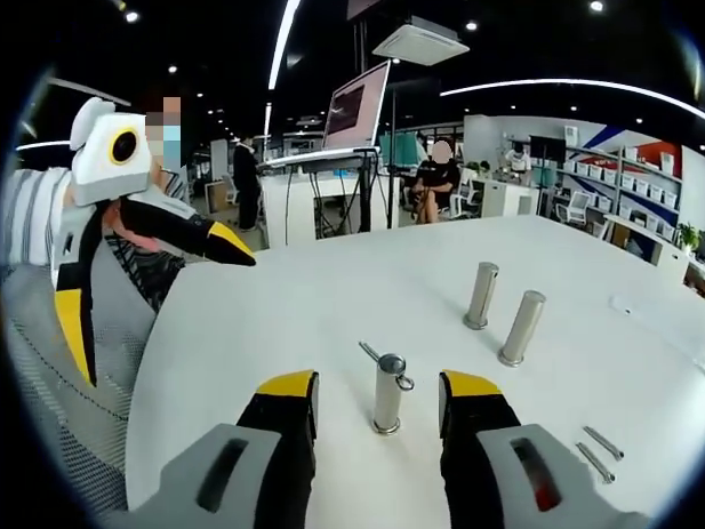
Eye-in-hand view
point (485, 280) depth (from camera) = 192 millimetres
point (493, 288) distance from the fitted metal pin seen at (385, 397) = 149 millimetres
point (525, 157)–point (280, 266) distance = 4614 millimetres
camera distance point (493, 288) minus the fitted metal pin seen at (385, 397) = 88 millimetres
